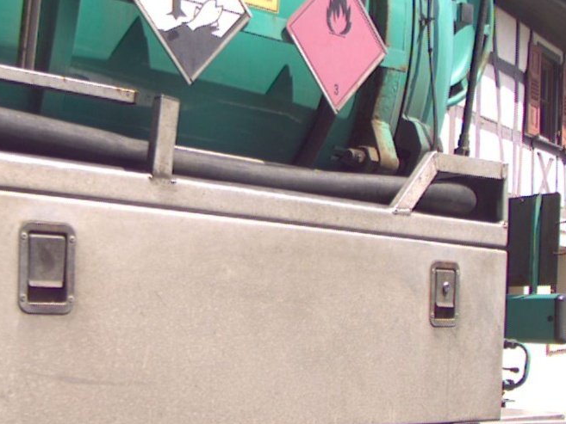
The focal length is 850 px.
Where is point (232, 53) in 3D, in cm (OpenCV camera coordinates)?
(-13, -37, 214)

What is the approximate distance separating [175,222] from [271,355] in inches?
14.7

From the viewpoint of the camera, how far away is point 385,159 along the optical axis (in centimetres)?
251

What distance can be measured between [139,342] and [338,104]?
112cm

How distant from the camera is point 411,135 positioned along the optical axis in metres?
2.60

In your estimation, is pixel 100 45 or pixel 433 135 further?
pixel 433 135

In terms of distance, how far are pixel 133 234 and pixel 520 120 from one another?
1741 mm

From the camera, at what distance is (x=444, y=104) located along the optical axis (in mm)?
2624

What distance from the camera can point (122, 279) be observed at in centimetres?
129

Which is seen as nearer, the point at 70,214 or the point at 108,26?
the point at 70,214

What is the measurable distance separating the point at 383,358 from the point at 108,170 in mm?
679

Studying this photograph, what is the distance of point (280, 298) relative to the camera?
165cm

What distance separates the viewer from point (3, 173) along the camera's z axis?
3.91ft

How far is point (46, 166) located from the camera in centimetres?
120

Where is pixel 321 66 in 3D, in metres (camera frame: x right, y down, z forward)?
(0.09, -0.36, 2.35)

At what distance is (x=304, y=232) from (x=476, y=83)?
1.21m

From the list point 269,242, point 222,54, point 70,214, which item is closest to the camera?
point 70,214

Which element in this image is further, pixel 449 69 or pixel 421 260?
pixel 449 69

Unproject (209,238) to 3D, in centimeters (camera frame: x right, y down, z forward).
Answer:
(-13, 4, 152)

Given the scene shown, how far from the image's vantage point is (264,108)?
2212 millimetres

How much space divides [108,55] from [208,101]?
351 millimetres

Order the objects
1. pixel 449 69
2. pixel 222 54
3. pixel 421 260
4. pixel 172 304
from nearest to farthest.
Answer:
pixel 172 304 < pixel 421 260 < pixel 222 54 < pixel 449 69

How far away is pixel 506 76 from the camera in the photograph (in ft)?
9.28
